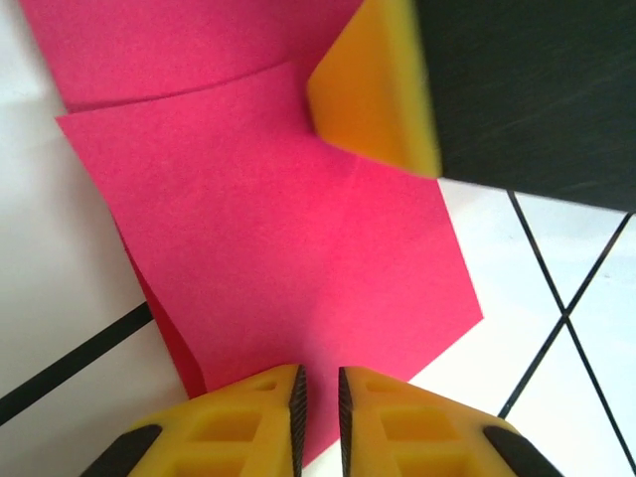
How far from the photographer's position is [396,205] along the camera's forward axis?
0.384ft

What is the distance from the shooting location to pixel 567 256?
16.7 cm

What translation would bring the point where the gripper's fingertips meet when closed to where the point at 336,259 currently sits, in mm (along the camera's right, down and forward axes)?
(4, -29, 11)

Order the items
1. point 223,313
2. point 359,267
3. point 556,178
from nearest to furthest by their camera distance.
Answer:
1. point 556,178
2. point 223,313
3. point 359,267

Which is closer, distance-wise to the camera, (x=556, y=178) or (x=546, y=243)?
(x=556, y=178)

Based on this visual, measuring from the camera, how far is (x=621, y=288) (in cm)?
19.0

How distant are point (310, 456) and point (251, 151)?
0.08 meters

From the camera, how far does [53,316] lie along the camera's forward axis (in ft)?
0.24

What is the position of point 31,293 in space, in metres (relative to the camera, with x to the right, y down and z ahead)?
(-0.052, 0.010, 0.071)

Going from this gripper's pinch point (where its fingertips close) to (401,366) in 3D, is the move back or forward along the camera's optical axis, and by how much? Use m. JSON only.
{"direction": "forward", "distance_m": 0.020}

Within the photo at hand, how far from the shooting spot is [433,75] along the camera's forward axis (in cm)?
6.3

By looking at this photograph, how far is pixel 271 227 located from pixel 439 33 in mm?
54

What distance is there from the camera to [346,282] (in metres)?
0.11

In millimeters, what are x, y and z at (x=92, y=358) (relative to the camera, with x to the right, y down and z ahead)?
(-43, 23, 75)

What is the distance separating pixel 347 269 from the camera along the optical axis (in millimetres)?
106

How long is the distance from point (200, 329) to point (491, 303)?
0.10 metres

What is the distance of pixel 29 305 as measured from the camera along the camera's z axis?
70 millimetres

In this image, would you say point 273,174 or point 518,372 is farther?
point 518,372

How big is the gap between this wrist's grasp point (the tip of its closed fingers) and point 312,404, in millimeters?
8

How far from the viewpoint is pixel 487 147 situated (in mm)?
64

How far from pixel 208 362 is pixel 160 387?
1.1 cm

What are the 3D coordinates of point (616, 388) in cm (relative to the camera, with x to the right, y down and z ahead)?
(13.8, 6.8, 17.9)

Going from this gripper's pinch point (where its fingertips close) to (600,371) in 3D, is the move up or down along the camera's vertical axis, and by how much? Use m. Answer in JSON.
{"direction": "down", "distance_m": 0.024}

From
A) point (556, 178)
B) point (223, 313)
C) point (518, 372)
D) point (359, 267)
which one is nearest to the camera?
point (556, 178)

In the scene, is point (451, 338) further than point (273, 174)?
Yes

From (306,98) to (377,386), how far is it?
72mm
